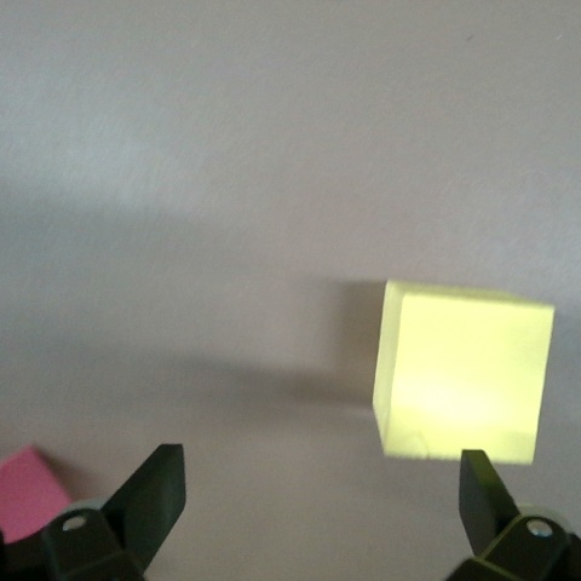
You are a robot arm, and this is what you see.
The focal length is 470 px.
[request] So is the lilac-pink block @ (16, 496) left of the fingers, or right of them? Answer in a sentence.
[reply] Horizontally, the lilac-pink block @ (16, 496) is offset from the gripper to the left.
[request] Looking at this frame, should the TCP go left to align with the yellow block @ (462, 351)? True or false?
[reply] False
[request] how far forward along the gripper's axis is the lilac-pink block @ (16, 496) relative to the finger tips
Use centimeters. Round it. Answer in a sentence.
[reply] In the gripper's forward direction, the gap from the tips to the lilac-pink block @ (16, 496) measures 5 centimeters.
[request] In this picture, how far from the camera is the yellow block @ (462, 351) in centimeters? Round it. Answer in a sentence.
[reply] The camera is separated from the yellow block @ (462, 351) by 18 centimeters.
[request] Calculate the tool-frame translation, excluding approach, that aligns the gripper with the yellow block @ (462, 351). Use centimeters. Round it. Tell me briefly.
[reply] Move 5 centimeters right and 4 centimeters up.
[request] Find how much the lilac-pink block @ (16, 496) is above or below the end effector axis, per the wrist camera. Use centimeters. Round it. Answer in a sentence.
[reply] The TCP, moving up or down in the tool frame to center on the lilac-pink block @ (16, 496), needs to go 3 centimeters down.
